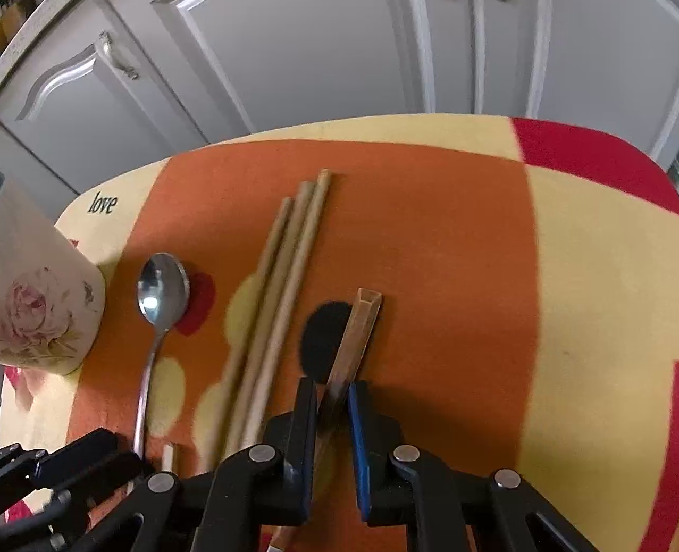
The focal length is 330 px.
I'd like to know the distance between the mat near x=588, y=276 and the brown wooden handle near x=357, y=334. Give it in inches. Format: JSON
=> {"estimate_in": 4}
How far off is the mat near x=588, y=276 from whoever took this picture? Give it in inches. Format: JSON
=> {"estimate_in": 5}
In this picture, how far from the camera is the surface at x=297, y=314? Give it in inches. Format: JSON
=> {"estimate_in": 6}
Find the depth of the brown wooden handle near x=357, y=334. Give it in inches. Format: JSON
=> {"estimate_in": 5}
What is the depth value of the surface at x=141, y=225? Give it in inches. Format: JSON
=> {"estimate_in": 8}
